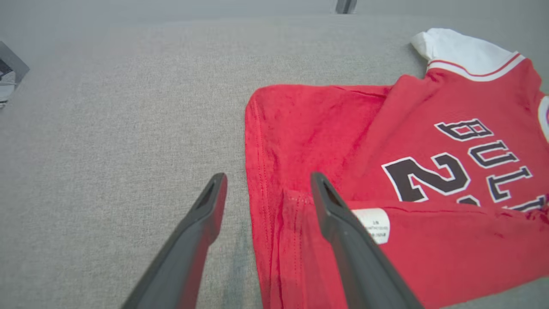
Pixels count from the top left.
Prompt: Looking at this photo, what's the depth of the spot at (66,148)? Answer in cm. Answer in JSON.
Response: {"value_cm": 20.5}

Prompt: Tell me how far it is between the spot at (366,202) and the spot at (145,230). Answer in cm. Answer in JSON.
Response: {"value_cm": 18.4}

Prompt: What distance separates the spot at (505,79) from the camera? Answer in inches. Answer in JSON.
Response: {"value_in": 10.3}

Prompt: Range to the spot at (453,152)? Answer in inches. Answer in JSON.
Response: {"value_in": 8.1}

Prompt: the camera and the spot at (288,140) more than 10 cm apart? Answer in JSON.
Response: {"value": true}

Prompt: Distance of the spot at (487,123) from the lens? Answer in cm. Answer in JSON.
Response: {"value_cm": 22.8}

